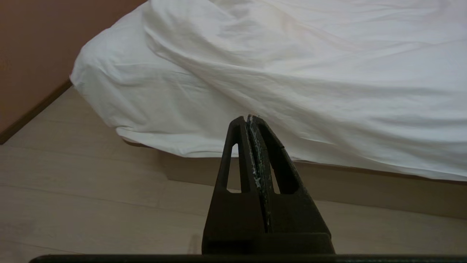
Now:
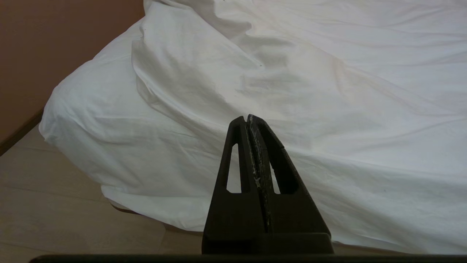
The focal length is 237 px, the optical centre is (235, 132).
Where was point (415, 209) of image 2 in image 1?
[332, 105]
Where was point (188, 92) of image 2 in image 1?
[182, 38]
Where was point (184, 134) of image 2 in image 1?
[180, 73]
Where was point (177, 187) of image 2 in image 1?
[176, 122]
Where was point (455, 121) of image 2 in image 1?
[364, 52]
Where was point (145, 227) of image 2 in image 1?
[150, 177]
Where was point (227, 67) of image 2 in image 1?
[210, 19]
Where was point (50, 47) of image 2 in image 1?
[64, 34]
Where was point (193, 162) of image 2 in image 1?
[187, 96]
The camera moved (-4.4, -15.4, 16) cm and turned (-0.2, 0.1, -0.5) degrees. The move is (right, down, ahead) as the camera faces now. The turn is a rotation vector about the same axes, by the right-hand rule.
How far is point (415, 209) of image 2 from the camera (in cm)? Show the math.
Same point in image 1: (332, 105)
Lens distortion: small
Without the rotation = (332, 105) rotated by (0.2, -0.1, 0.5) degrees = (332, 105)
Shift in y = 105 − 209 = -104 px
Pixels from centre = 105 − 132 = -27 px
Depth = (focal length × move down − pixels from centre × move ahead) / shift = (237 × (-15.4) − (-27) × 16) / (-104) = (-3649.8 − (-432)) / (-104) = -3217.8 / (-104) = 30.9 cm
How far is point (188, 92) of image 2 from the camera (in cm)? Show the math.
Same point in image 1: (182, 38)
Lens distortion: small
Without the rotation = (182, 38) rotated by (0.2, -0.1, 0.5) degrees = (182, 37)
Shift in y = 37 − 92 = -55 px
Pixels from centre = 37 − 132 = -95 px
Depth = (focal length × move down − pixels from centre × move ahead) / shift = (237 × (-15.4) − (-95) × 16) / (-55) = (-3649.8 − (-1520)) / (-55) = -2129.8 / (-55) = 38.7 cm
